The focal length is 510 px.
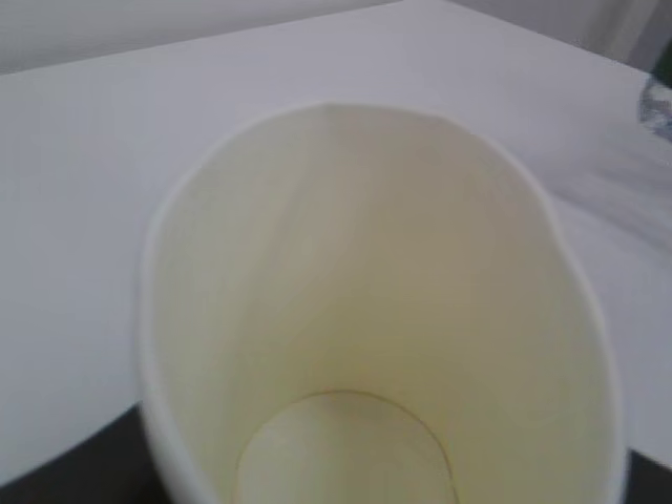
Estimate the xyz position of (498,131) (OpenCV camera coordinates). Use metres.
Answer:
(0.121, -0.077, 0.386)

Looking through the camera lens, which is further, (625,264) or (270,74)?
(270,74)

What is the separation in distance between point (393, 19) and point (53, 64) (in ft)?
1.127

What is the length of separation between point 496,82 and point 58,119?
1.156 ft

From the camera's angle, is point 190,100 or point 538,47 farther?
point 538,47

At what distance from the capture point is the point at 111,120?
319 millimetres

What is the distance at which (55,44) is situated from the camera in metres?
0.385

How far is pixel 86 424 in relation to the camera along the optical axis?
171 millimetres

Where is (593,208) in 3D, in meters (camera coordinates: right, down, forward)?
(0.161, -0.016, 0.325)

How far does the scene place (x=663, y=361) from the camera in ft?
0.760

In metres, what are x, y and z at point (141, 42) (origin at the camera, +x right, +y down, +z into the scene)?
(-0.161, -0.159, 0.432)

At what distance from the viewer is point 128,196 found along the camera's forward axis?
10.45 inches

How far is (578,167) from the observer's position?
0.364m

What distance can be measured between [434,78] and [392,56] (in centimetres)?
5.1

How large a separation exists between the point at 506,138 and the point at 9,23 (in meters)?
0.357

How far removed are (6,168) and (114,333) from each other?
0.427ft

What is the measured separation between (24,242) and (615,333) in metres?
0.271

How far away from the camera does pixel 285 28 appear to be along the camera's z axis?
19.36 inches

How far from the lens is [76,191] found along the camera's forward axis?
26.3 cm

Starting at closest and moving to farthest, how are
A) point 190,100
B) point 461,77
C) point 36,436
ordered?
1. point 36,436
2. point 190,100
3. point 461,77

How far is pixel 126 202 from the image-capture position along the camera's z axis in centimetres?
26.2

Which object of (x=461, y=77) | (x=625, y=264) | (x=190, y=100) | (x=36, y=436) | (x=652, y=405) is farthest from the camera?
(x=461, y=77)

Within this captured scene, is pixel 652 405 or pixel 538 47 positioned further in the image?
pixel 538 47
